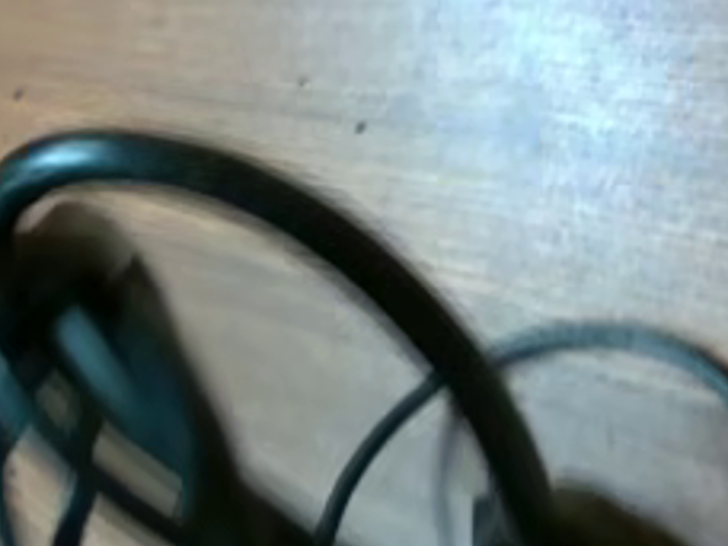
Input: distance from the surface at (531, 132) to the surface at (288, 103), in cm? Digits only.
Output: 9.4
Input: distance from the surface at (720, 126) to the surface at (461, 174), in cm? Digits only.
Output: 7.2
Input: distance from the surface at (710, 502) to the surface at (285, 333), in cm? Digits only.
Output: 14.7
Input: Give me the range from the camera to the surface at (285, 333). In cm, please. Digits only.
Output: 34.8
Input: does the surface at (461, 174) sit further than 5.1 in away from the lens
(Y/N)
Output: Y.
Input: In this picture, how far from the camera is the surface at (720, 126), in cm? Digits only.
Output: 26.0
